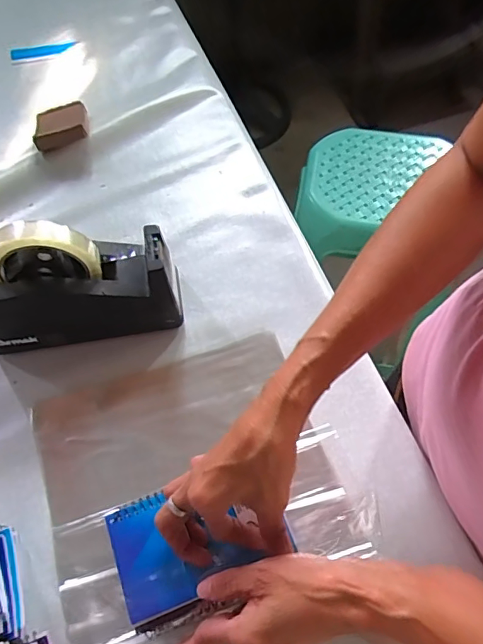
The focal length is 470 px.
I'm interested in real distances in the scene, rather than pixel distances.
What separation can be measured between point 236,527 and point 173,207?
406mm

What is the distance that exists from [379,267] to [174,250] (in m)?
0.30

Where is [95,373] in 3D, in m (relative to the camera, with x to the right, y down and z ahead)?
(-0.151, 0.054, 0.483)

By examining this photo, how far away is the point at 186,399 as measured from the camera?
464mm

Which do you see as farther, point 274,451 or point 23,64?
point 23,64

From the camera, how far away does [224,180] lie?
622 millimetres

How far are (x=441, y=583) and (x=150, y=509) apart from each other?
0.695 ft

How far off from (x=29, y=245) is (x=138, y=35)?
544 millimetres

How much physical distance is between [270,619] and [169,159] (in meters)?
0.55

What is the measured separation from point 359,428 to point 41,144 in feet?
1.70

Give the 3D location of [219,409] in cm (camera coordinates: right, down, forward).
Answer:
(-2.2, 8.8, 45.9)

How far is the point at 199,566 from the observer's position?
0.33m

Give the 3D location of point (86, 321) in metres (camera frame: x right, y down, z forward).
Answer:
(-0.153, 0.001, 0.465)

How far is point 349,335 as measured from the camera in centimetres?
30.2

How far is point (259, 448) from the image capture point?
27.9 cm

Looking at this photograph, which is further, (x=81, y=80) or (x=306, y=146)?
(x=306, y=146)

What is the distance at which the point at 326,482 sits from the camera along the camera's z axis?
16.52 inches

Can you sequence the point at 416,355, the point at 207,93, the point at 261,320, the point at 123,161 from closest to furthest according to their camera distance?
the point at 416,355, the point at 261,320, the point at 123,161, the point at 207,93

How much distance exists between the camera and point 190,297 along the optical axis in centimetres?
53.0

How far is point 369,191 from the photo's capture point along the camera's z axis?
3.077 feet

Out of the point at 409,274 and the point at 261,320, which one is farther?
the point at 261,320

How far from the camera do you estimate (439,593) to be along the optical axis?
0.25m

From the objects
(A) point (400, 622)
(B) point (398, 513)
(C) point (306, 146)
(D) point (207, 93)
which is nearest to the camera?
(A) point (400, 622)
